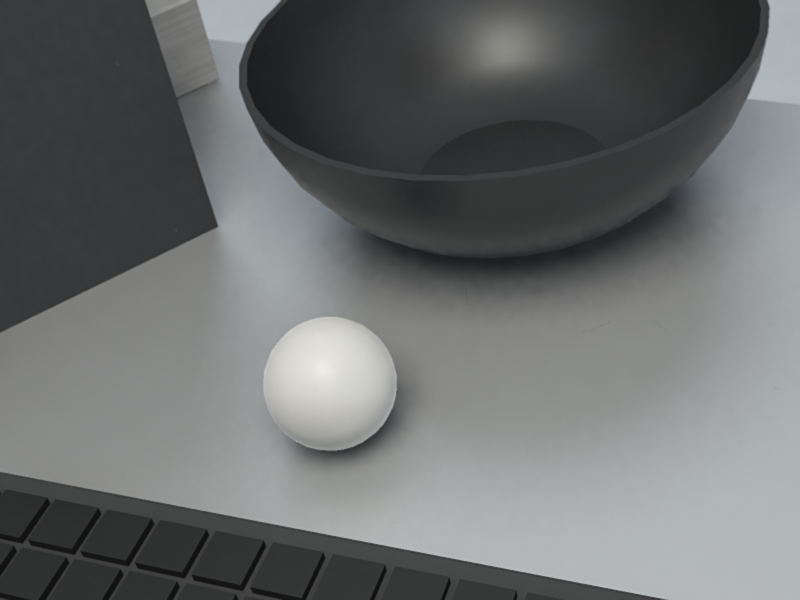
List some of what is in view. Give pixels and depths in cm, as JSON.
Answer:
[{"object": "ball", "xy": [330, 383], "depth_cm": 37.1}]

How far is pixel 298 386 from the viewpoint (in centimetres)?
37.3

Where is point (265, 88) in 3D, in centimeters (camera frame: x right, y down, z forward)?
(-5.2, -8.2, 47.4)

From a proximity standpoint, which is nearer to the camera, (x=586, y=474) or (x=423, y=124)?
(x=586, y=474)

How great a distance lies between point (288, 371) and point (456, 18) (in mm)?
225

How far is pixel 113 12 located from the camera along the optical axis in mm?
436

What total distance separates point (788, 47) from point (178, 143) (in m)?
2.02

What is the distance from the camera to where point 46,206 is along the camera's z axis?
460 millimetres

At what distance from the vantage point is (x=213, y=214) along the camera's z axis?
0.50 m

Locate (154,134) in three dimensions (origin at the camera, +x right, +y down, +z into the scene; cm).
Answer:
(-9.4, -6.4, 46.9)

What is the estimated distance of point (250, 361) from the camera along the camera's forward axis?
0.44 meters

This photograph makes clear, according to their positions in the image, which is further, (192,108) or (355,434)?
(192,108)

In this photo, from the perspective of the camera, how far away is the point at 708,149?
412 millimetres

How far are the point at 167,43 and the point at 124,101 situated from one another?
0.423 feet

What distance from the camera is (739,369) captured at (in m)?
0.40

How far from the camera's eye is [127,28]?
1.449 ft

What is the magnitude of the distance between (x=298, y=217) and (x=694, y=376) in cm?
18.2

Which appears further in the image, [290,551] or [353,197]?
[353,197]
